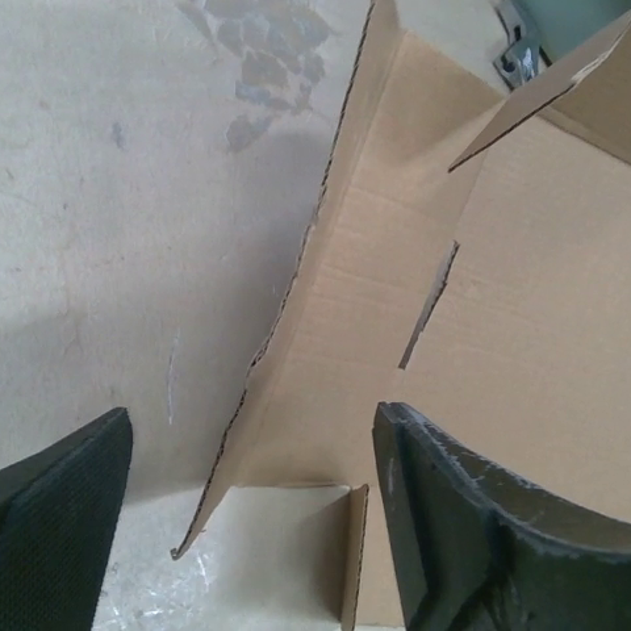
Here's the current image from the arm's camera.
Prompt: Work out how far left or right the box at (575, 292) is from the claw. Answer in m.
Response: right 0.140 m

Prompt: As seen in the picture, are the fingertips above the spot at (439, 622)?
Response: yes

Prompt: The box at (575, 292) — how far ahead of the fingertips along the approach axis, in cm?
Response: 10.2 cm

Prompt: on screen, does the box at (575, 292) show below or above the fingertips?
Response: above

